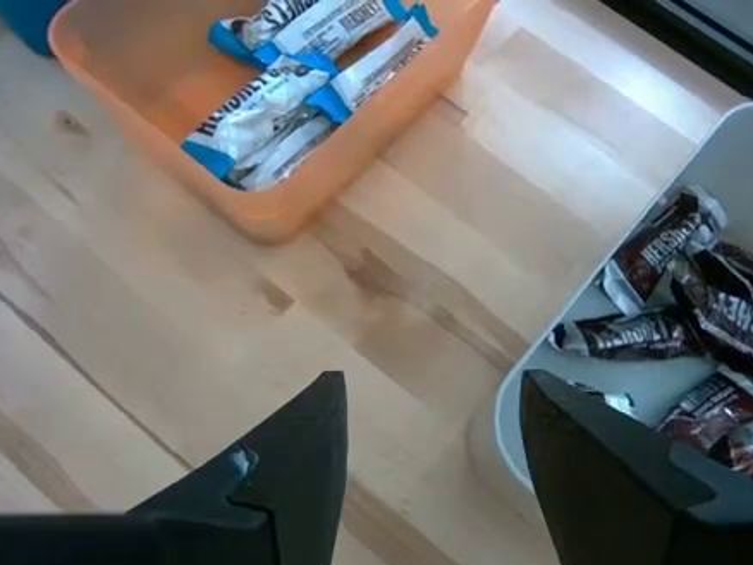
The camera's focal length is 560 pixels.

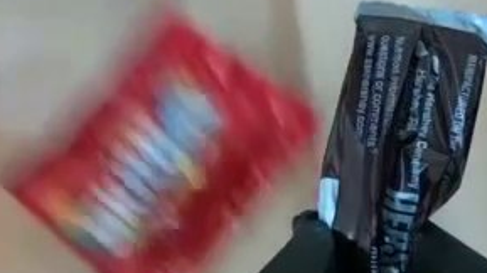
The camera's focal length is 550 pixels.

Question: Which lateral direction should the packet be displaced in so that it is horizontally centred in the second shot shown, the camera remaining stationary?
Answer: right

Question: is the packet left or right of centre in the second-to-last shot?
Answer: right

